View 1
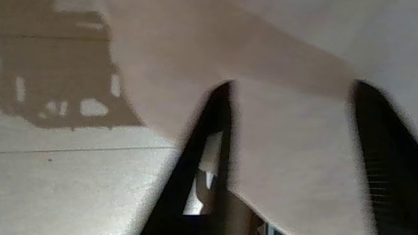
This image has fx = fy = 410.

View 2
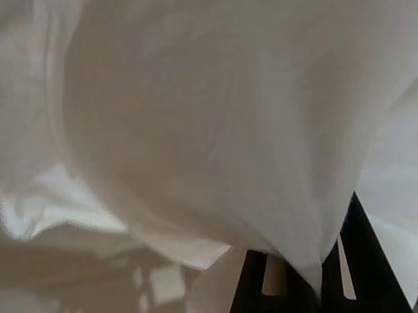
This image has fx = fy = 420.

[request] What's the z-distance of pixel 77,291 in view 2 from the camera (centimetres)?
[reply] 98
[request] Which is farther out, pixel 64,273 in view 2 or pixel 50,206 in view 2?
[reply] pixel 64,273 in view 2
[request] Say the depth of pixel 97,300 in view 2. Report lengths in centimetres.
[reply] 97
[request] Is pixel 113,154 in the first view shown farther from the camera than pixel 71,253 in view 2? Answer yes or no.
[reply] No
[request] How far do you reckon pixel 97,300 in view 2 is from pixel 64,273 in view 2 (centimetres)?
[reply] 10
